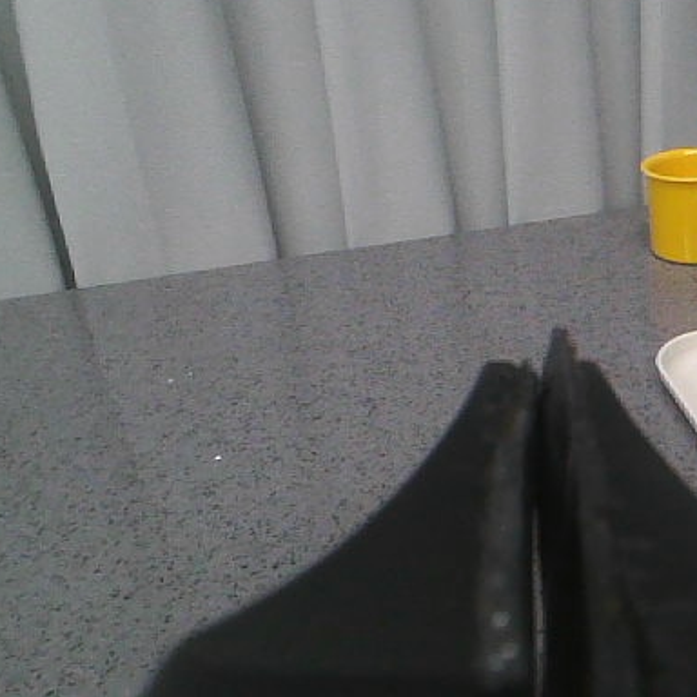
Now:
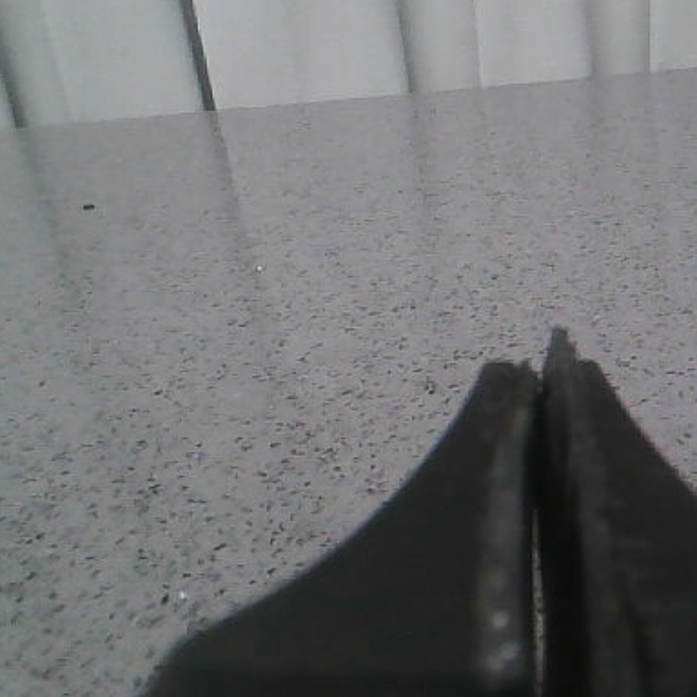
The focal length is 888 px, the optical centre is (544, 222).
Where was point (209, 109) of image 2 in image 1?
[70, 286]
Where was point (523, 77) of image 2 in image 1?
[389, 236]
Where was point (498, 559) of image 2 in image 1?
on the gripper
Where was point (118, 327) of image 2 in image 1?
[2, 607]
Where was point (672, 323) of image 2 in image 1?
hidden
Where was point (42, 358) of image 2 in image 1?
out of view
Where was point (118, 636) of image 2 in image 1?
out of view
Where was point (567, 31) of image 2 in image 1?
[429, 193]
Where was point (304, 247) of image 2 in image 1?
[181, 485]
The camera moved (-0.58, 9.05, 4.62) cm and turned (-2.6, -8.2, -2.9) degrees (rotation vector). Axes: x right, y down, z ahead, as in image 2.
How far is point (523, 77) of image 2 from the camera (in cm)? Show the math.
In image 1: (389, 236)
Lens distortion: small
Corrected for the turn = (389, 236) rotated by (2.6, 8.2, 2.9) degrees = (518, 191)
Parallax in y = 191 - 77 = 114 px
Pixels from centre = 191 - 222 = -31 px
Depth = (focal length × move down - pixels from centre × move ahead) / parallax = (888 × 9.05 - (-31) × 4.62) / 114 = (8036.4 - (-143.22)) / 114 = 8179.62 / 114 = 71.8 cm
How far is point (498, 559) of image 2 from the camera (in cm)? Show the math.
In image 1: it moves with the camera, so can't triangulate
Depth by eye ≈ 6.7 cm
